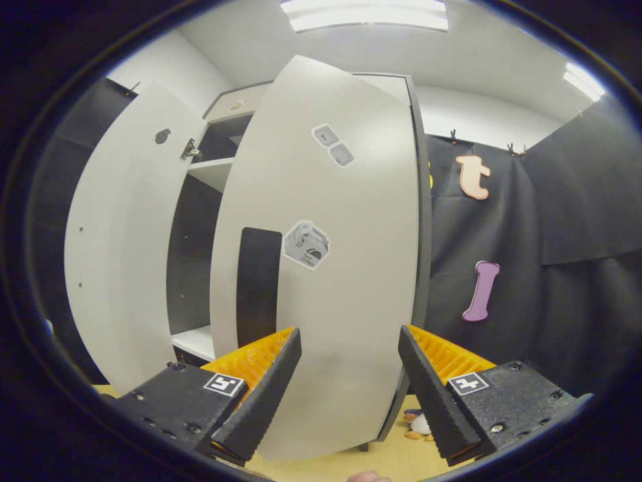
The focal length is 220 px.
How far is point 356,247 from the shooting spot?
26.5 centimetres

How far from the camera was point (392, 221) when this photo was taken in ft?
0.907

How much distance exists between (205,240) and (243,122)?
0.353m

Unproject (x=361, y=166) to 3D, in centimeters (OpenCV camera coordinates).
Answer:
(5.5, -12.0, 28.1)

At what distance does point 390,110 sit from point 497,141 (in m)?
1.037

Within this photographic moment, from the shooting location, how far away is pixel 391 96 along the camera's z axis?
0.325 metres

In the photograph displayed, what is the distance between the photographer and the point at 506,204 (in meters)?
0.714

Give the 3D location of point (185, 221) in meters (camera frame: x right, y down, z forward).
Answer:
(-0.319, -0.053, 0.429)

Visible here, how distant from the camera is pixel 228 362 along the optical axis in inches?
3.63

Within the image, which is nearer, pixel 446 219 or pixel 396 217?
pixel 396 217

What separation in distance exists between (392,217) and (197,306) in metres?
0.530

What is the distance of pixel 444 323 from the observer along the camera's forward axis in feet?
2.367

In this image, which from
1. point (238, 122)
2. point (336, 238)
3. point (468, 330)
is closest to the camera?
point (336, 238)

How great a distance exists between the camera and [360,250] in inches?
10.43

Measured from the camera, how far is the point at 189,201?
1.417ft

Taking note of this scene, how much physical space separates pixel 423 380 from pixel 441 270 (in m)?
0.818

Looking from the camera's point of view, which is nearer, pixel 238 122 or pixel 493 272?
pixel 238 122

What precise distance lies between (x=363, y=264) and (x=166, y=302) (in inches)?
16.94

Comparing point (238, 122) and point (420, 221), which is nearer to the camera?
point (420, 221)

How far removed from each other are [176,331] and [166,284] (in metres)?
0.138

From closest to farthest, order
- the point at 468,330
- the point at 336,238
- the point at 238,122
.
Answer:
the point at 336,238, the point at 238,122, the point at 468,330

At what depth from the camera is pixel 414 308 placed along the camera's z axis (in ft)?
0.870

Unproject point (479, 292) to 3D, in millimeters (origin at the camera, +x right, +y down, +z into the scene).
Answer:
(661, 246, 700)
